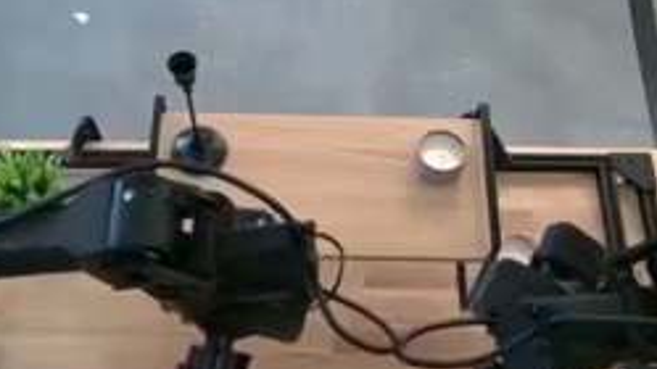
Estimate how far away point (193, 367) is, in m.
0.72
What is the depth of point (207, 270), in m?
0.60
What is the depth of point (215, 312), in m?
0.68
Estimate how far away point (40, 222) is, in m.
0.60
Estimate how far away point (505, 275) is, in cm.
66.4
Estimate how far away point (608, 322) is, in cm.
56.1
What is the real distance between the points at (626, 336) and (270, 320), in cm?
27.3
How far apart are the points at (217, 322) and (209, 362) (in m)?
0.04
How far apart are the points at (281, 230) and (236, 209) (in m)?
0.16
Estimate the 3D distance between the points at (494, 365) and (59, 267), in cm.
36.3
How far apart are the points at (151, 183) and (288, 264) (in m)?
0.11
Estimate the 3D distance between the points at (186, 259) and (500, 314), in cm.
24.5
